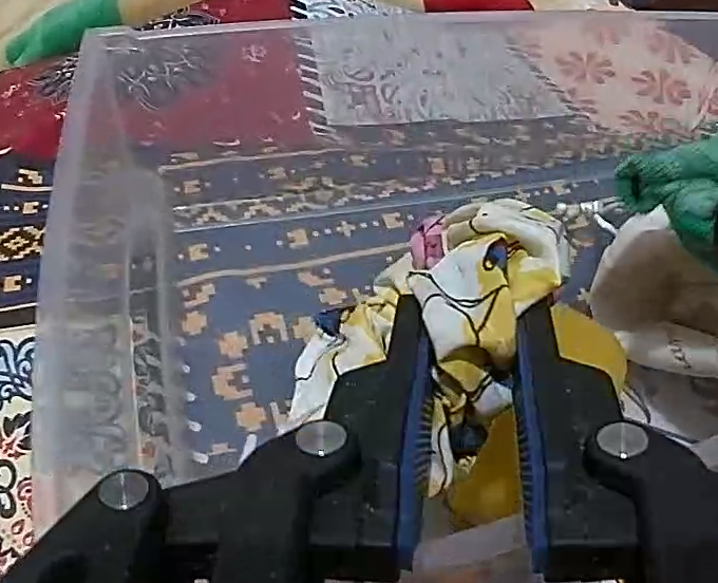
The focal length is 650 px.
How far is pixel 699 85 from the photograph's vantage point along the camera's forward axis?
0.239m

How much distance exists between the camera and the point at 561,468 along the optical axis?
7.8 centimetres

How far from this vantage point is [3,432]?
7.17 inches

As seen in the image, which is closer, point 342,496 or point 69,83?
point 342,496

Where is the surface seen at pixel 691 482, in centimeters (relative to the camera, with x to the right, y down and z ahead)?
(3.8, 2.5, 6.9)

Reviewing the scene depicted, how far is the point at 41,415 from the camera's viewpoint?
0.106 meters

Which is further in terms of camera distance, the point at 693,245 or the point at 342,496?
the point at 693,245

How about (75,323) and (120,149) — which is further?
(120,149)

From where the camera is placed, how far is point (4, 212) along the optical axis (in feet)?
0.802

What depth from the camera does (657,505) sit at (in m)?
0.067

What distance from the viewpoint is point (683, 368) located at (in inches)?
6.28

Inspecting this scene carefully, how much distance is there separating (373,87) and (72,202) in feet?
0.381

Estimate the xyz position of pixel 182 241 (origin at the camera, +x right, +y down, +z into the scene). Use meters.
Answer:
(-0.064, -0.016, 0.227)

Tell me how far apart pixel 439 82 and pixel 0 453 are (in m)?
0.195

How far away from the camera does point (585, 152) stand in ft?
0.856

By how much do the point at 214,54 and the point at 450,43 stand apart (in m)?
0.079

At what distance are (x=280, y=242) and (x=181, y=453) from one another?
8.5cm

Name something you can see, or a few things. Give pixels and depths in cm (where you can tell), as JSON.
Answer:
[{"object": "cream cloth", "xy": [691, 302], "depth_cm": 15.3}, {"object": "yellow patterned cloth", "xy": [479, 262], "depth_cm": 12.5}, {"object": "clear bin", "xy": [98, 208]}]
